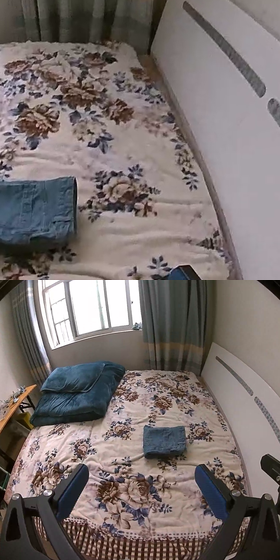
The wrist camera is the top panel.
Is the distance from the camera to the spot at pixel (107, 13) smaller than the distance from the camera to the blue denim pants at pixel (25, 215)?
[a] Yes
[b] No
b
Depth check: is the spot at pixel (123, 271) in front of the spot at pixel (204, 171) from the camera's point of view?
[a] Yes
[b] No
a
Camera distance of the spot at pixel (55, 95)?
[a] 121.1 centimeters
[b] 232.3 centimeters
a
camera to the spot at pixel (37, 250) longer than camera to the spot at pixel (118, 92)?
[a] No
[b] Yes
a
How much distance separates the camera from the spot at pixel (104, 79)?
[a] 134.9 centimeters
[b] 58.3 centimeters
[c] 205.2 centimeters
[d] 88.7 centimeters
a
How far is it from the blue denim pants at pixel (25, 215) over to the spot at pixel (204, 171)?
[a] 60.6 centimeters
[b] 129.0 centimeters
a
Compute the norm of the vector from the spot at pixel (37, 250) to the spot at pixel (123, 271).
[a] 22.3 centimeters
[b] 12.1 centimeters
a
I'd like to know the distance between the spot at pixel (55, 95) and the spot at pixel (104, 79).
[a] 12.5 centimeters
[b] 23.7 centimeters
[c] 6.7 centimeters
b
